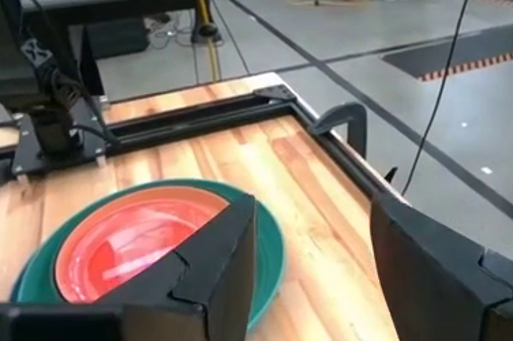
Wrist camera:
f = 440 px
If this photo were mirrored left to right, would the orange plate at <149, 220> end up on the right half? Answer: yes
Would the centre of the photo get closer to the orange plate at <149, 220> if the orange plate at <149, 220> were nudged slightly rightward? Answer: yes
